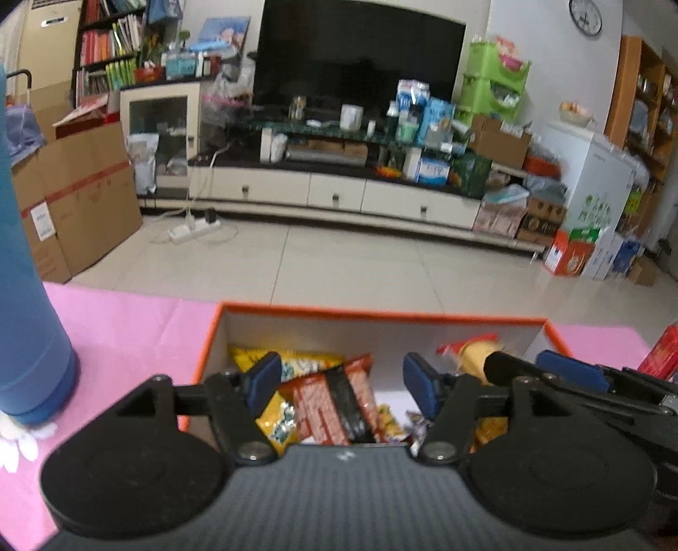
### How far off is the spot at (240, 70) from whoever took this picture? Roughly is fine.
roughly 1.4 m

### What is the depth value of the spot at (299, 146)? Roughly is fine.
roughly 1.4 m

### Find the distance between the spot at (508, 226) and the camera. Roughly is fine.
roughly 1.5 m

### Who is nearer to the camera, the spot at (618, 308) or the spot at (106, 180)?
the spot at (106, 180)

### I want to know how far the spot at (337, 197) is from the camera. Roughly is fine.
roughly 1.4 m

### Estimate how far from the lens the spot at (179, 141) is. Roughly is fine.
roughly 1.3 m

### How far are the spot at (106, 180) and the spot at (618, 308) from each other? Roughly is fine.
roughly 2.7 m

